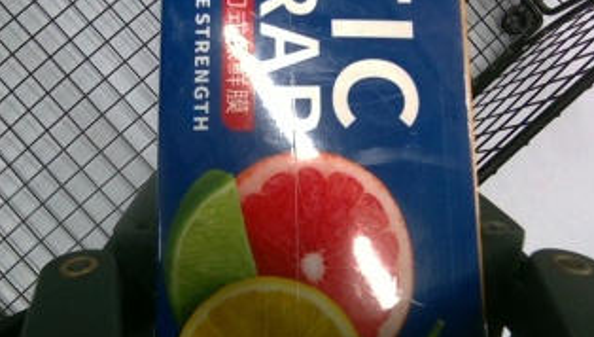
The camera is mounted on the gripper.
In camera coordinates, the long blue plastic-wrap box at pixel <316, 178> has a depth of three inches.
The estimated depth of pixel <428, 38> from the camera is three inches.
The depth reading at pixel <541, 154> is nine inches.
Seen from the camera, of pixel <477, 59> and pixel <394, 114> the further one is pixel <477, 59>.
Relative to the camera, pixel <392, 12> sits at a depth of three inches.
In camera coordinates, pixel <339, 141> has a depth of three inches.
